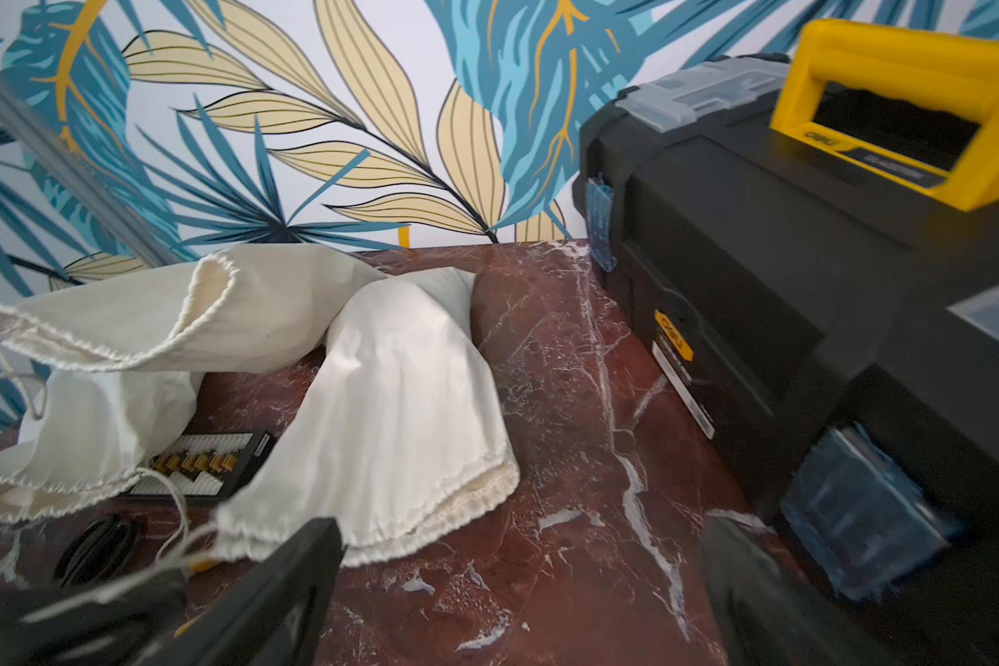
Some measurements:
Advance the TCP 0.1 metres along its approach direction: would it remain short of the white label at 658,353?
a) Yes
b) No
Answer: a) Yes
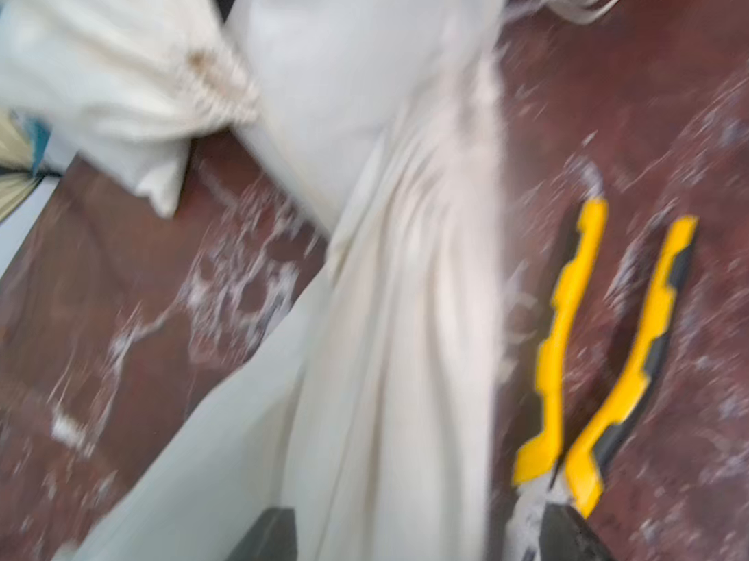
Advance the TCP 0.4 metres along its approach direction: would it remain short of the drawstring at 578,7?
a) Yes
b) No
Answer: b) No
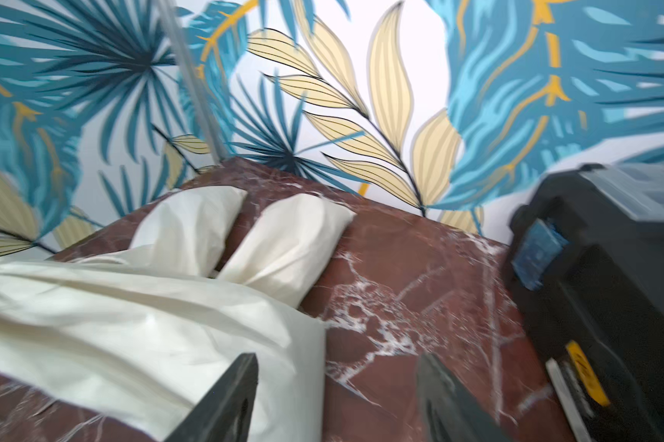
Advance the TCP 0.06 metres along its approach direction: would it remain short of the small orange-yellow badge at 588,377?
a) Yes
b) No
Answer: a) Yes
